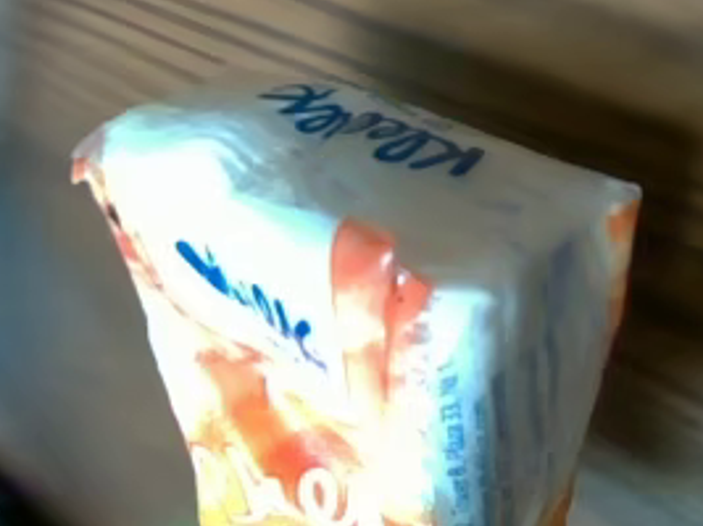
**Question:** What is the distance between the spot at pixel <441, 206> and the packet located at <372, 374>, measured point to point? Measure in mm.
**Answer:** 16mm

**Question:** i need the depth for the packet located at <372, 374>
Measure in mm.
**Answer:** 75mm

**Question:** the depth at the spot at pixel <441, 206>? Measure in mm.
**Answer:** 77mm

